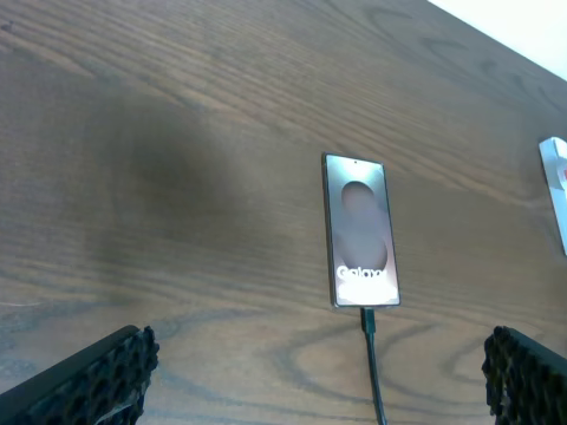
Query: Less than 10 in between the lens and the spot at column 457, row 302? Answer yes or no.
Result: no
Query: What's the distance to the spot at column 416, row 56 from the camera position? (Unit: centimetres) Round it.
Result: Estimated at 55 cm.
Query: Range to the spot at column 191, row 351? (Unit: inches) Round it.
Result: Looks like 12 in.
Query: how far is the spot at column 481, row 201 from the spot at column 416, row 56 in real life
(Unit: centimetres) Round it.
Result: About 23 cm.
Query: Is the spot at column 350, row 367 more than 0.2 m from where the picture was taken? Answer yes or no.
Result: yes
